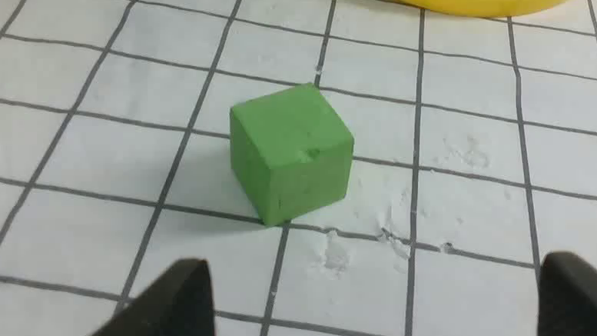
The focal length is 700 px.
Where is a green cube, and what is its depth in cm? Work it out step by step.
Pixel: (289, 131)
Edges: (270, 95), (314, 208)
Size in the image = sqrt((314 - 270)^2 + (208 - 95)^2) = 121 px
Physical size ≈ 4.6 cm
Depth = focal length * physical size / size in the image = 700 * 4.6 / 121 = 26.6 cm
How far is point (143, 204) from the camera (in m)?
0.262
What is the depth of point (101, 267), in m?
0.241
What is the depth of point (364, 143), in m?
0.299
